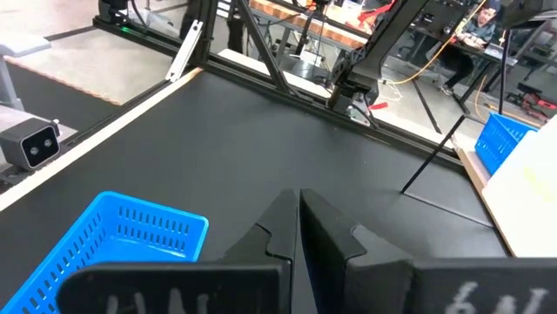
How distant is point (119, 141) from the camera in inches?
17.35

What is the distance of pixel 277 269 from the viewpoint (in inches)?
1.45

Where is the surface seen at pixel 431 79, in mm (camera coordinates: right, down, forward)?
(2260, -1125, 4150)

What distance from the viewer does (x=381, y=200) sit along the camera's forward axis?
1.703ft

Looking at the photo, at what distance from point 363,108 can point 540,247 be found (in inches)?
20.06

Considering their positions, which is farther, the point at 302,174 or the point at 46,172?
the point at 302,174

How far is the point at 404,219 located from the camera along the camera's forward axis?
495 mm

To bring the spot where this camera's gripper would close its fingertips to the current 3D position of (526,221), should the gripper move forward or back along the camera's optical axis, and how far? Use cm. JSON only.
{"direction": "forward", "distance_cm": 16.7}

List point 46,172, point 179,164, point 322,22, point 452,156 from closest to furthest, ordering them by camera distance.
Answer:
1. point 46,172
2. point 179,164
3. point 452,156
4. point 322,22

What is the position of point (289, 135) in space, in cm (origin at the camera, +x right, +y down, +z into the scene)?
(2.5, -4.4, 59.8)

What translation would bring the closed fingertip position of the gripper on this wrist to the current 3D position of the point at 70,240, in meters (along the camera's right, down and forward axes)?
(-0.196, 0.056, 0.142)

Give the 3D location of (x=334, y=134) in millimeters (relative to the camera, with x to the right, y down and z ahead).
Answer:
(132, -50, 659)

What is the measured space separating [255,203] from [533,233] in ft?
1.04

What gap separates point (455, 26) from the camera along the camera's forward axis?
12.117ft

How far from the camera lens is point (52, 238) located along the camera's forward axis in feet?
0.99

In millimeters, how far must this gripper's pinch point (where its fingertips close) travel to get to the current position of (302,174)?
404

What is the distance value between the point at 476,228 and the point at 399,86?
11.758ft

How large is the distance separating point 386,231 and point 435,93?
164.08 inches

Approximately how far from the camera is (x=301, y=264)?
36.6 centimetres

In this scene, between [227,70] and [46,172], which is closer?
[46,172]

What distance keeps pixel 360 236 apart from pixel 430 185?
2.038 ft

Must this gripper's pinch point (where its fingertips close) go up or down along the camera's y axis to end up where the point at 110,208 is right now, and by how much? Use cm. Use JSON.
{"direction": "down", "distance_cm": 3.6}

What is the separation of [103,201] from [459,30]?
4.70 m

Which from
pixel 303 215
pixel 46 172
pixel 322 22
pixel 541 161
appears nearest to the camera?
pixel 303 215

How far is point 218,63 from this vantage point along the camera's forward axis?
0.75 meters

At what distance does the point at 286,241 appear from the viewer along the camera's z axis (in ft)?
0.22

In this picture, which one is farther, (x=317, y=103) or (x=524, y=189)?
(x=317, y=103)
